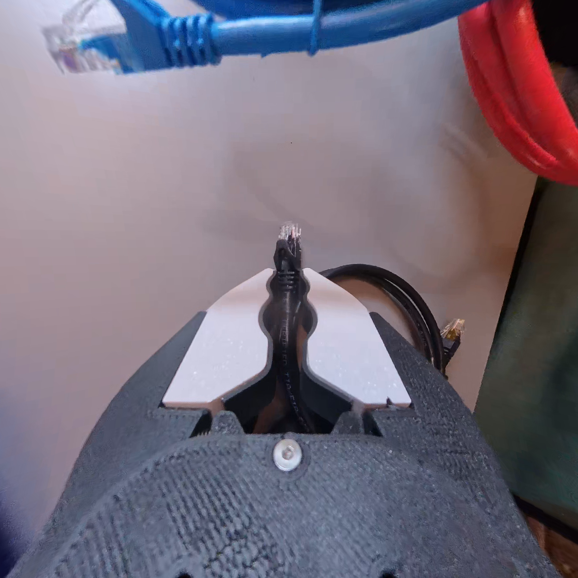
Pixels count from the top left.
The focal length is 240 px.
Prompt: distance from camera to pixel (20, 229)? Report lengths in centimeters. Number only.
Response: 10.9

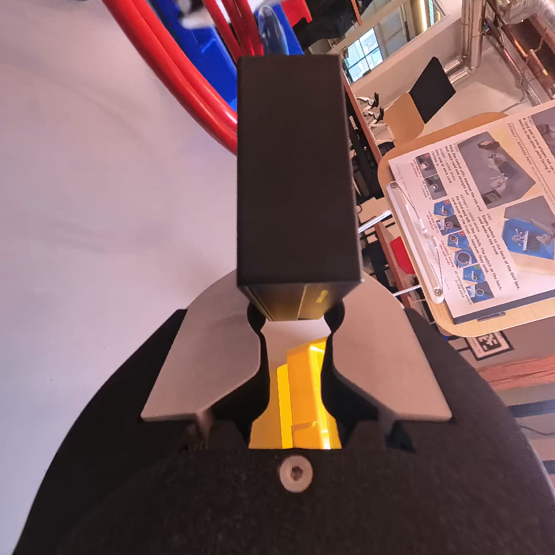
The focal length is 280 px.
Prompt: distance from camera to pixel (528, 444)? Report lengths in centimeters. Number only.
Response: 5.4

